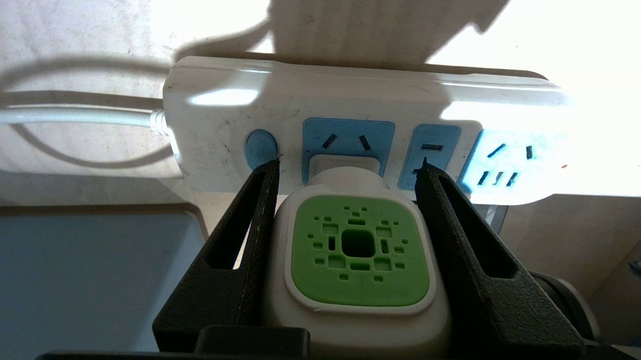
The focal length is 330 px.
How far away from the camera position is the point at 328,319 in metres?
0.068

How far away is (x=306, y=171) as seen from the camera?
128mm

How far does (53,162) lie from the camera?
17.3 cm

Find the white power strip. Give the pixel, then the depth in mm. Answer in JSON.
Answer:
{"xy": [350, 95], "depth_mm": 112}

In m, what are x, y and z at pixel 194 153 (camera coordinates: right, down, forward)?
(-0.051, -0.012, 0.128)

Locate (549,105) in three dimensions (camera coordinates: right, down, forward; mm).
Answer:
(81, -28, 116)

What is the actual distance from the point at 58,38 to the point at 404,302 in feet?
0.557

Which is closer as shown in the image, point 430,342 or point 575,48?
point 430,342

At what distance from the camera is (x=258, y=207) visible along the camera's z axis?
0.093 metres

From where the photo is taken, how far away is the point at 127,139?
0.167m

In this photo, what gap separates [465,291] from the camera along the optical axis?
71 millimetres

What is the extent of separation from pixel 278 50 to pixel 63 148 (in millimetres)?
125

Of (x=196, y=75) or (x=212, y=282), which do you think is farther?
(x=196, y=75)

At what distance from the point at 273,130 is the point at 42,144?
0.440 feet

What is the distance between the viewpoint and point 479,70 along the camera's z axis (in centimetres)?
14.8

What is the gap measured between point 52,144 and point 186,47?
0.093m

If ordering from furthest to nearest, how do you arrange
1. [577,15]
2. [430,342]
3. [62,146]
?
1. [62,146]
2. [577,15]
3. [430,342]

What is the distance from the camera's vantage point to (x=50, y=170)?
176mm
